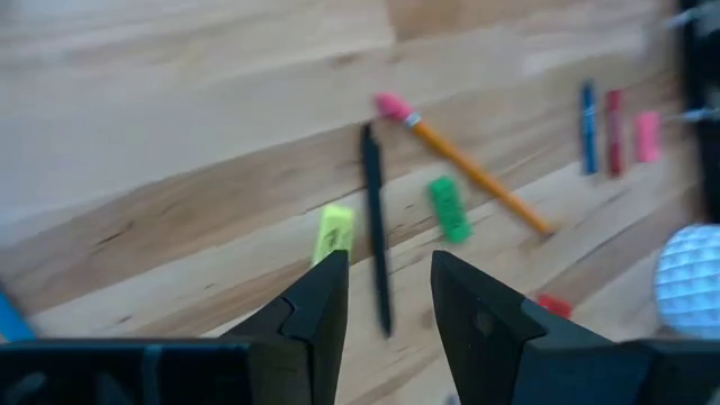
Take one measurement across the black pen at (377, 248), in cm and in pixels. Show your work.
True size ≈ 15.0 cm
Opposite edges: (368, 123), (385, 338)
Size in the image = √((385 - 368)² + (338 - 123)²) = 216 px
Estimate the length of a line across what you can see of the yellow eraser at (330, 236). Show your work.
True size ≈ 2.4 cm
Opposite edges: (317, 234), (352, 241)
Size in the image = √((352 - 317)² + (241 - 234)²) = 36 px
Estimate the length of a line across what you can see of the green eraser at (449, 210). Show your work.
True size ≈ 5.2 cm
Opposite edges: (438, 178), (461, 242)
Size in the image = √((461 - 438)² + (242 - 178)²) = 68 px
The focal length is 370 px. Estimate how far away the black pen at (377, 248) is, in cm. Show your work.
Distance = focal length · true size / size in the image = 370 · 15.0 / 216 = 25.7 cm
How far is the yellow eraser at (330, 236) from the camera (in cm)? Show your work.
Distance = focal length · true size / size in the image = 370 · 2.4 / 36 = 24.7 cm
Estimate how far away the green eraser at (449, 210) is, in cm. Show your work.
Distance = focal length · true size / size in the image = 370 · 5.2 / 68 = 28.3 cm
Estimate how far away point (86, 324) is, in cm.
18.3
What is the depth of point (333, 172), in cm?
23.7
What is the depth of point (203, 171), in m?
0.20
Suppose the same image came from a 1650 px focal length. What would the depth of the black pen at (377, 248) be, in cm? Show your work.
Distance = focal length · true size / size in the image = 1650 · 15.0 / 216 = 114.6 cm
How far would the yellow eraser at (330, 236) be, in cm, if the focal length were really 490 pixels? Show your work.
Distance = focal length · true size / size in the image = 490 · 2.4 / 36 = 32.7 cm
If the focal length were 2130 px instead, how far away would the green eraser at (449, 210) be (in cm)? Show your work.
Distance = focal length · true size / size in the image = 2130 · 5.2 / 68 = 162.9 cm
